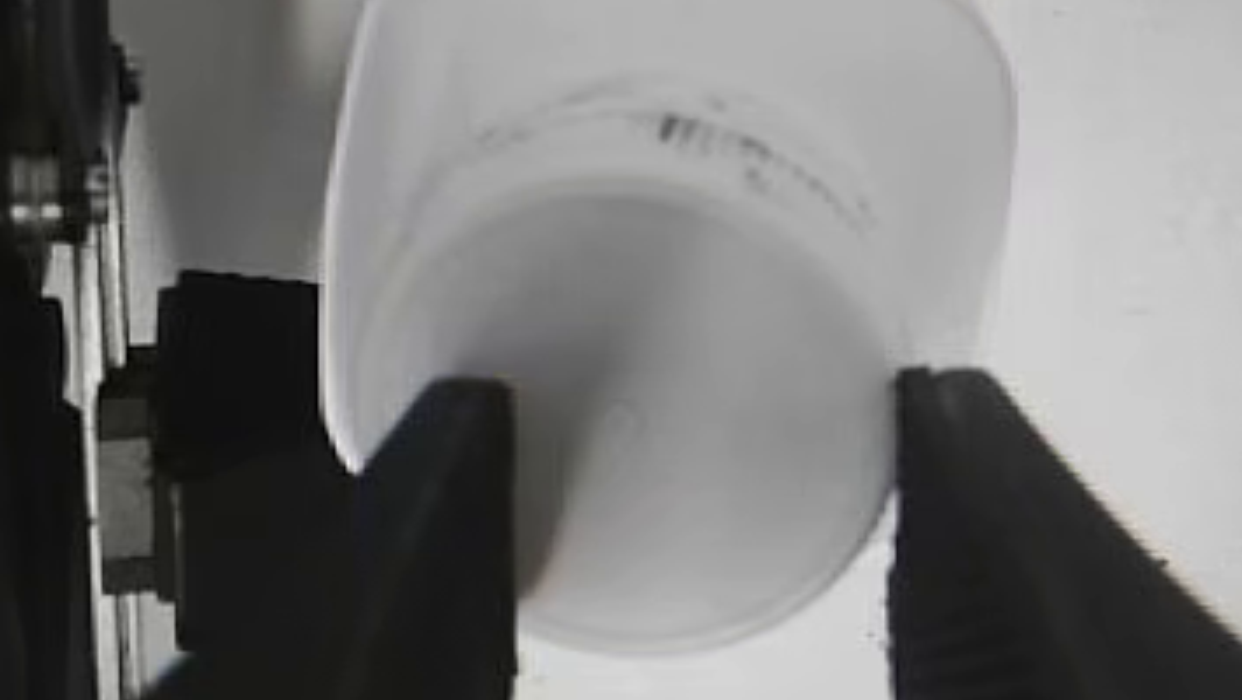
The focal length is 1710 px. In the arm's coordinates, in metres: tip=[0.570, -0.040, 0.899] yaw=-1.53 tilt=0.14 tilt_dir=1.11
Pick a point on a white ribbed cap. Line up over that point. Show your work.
White ribbed cap: pixel (690, 484)
Spot straight below the gripper: (709, 499)
Gap right in the image ≈ -0.001 m
Gap up in the image ≈ 0.002 m
Image right, in the arm's axes = (cos(yaw), sin(yaw)) = (cos(-1.53), sin(-1.53)) = (0.041, -0.999)
Image up, in the arm's axes = (-sin(yaw), cos(yaw)) = (0.999, 0.041)
Move = gap right × image right + gap up × image up = -0.001 × (0.041, -0.999) + 0.002 × (0.999, 0.041) = (0.002, 0.001) m
Target = tip + move = (0.570, -0.040) + (0.002, 0.001) = (0.572, -0.039) m
Length of the move = √(0.002² + 0.001²) = 0.002 m
Lined up to begin with (within 0.02 m)? 0.002 < 0.02, so yes
